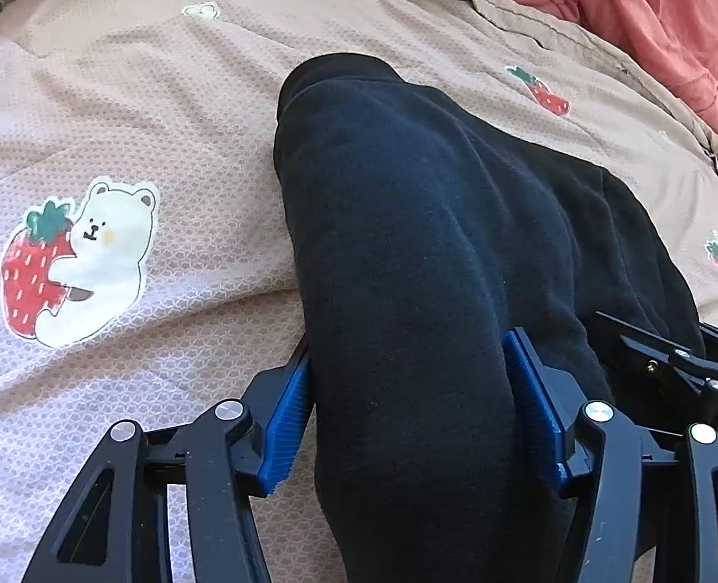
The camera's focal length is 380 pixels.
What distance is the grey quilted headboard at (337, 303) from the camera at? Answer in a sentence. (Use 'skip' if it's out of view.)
skip
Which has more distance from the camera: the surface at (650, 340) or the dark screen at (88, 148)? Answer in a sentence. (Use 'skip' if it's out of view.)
skip
Work out how far the surface at (657, 208) is from the camera's viewpoint. Answer in a sentence.
Its depth is about 278mm.
